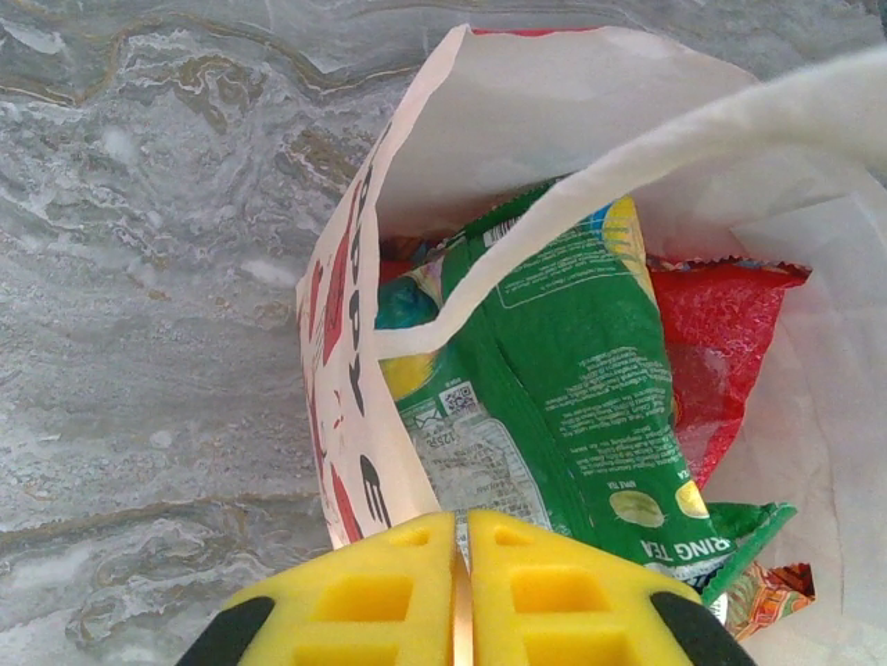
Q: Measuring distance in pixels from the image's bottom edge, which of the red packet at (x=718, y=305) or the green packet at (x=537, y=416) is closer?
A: The green packet
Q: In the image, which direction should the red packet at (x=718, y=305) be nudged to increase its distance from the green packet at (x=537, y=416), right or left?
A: Right
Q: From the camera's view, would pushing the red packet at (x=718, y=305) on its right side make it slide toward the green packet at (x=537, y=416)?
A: Yes
